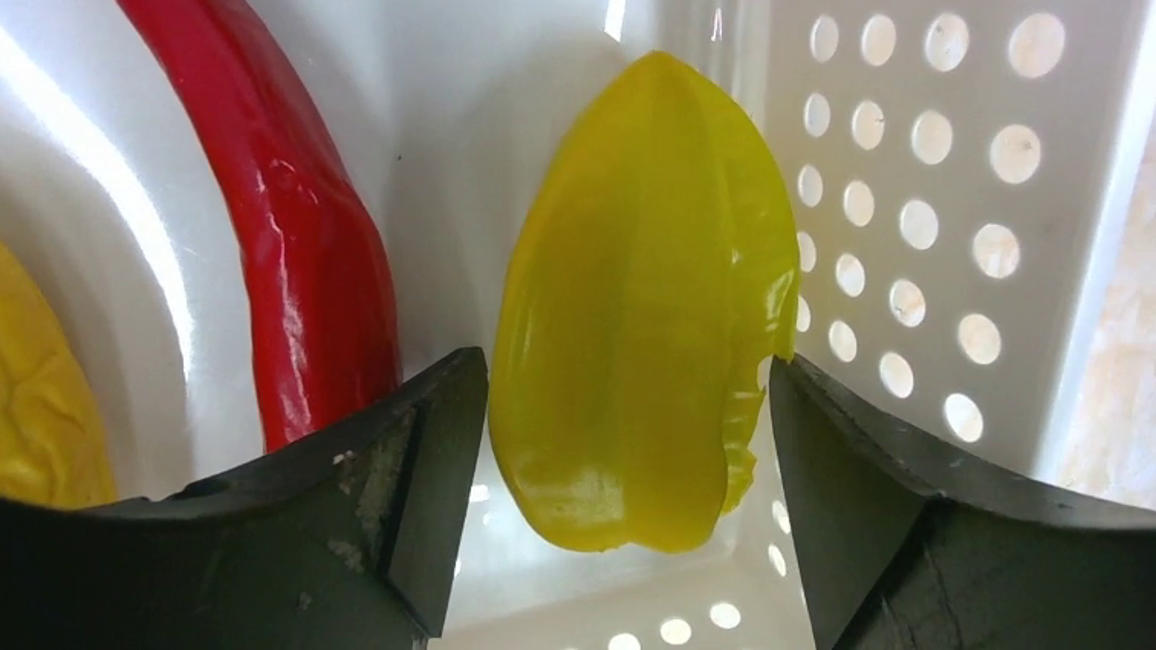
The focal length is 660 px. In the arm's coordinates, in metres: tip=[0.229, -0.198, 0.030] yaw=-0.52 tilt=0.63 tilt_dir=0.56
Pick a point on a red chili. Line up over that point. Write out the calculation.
Red chili: at (285, 222)
Going straight down, the gripper lands at: (622, 368)
Gap right in the picture ≈ -0.062 m
Gap up in the picture ≈ 0.040 m
Picture right, in the arm's axes = (cos(yaw), sin(yaw)) = (cos(-0.52), sin(-0.52)) = (0.868, -0.497)
Picture up, in the arm's axes = (-sin(yaw), cos(yaw)) = (0.497, 0.868)
Move = gap right · picture right + gap up · picture up = -0.062 · (0.868, -0.497) + 0.040 · (0.497, 0.868) = (-0.034, 0.066) m
Goal = tip + move = (0.229, -0.198) + (-0.034, 0.066) = (0.195, -0.132) m
Distance to move = √((-0.034)² + 0.066²) = 0.074 m
Lined up before moving (within 0.02 m)? 0.074 ≥ 0.02, so no
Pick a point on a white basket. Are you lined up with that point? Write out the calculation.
White basket: at (912, 146)
Going straight down, the gripper lands at: (622, 368)
Gap right in the picture ≈ 0.039 m
Gap up in the picture ≈ 0.052 m
Picture right, in the arm's axes = (cos(yaw), sin(yaw)) = (cos(-0.52), sin(-0.52)) = (0.868, -0.497)
Picture up, in the arm's axes = (-sin(yaw), cos(yaw)) = (0.497, 0.868)
Move = gap right · picture right + gap up · picture up = 0.039 · (0.868, -0.497) + 0.052 · (0.497, 0.868) = (0.060, 0.026) m
Goal = tip + move = (0.229, -0.198) + (0.060, 0.026) = (0.289, -0.172) m
Distance to move = √(0.060² + 0.026²) = 0.065 m
Lined up (within 0.02 m)? 0.065 ≥ 0.02, so no
